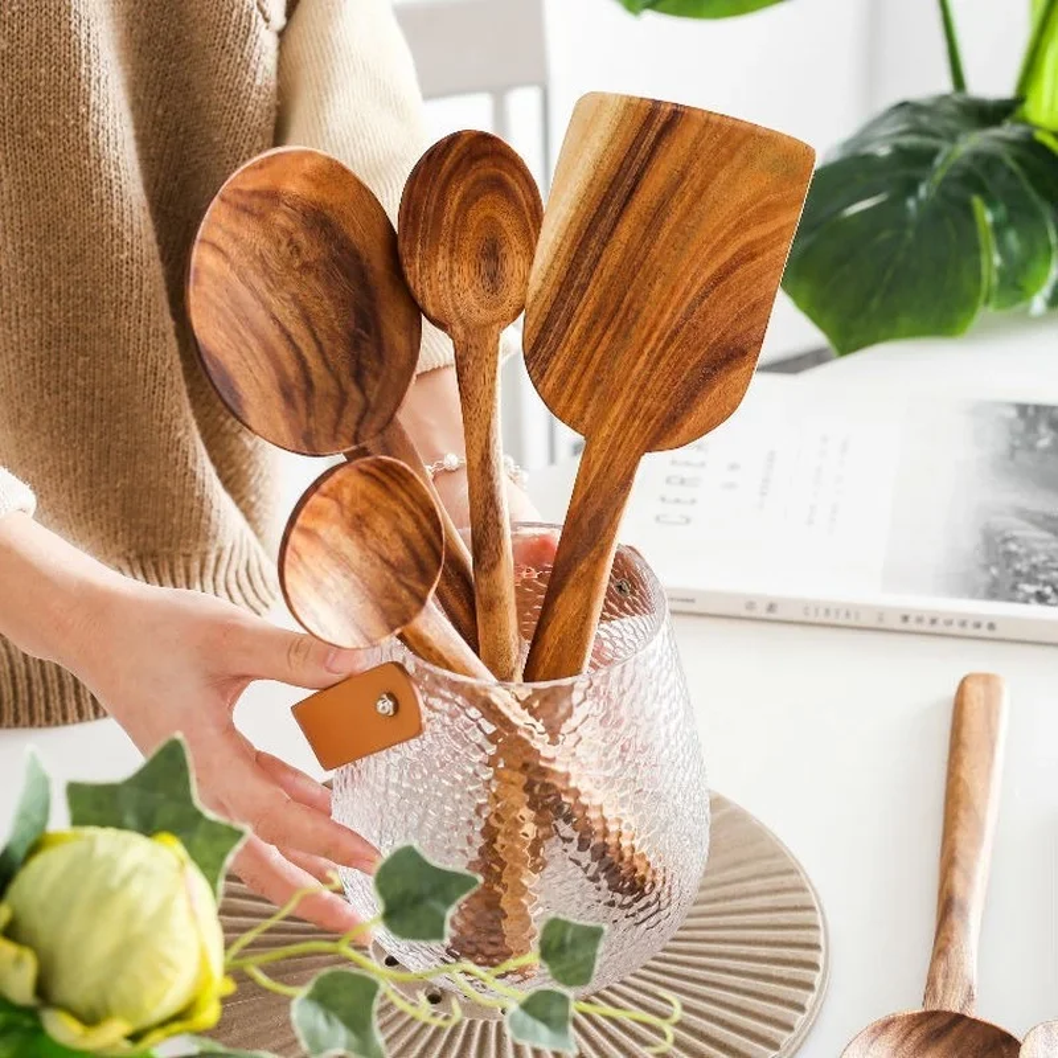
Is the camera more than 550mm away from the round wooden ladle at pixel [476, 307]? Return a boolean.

true

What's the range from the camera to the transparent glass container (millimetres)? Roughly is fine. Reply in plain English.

Around 794mm.

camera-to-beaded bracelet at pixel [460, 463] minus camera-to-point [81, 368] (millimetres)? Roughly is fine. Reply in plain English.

Estimated -176mm.

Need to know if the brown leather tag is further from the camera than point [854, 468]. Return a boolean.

false

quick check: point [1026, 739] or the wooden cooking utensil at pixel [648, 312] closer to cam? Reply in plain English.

The wooden cooking utensil at pixel [648, 312] is nearer the lens.

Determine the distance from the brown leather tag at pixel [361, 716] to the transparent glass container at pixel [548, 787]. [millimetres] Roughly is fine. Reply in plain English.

That's roughly 73mm.

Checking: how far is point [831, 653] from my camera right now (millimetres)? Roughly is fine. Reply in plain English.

Point [831, 653] sits about 1180mm away.

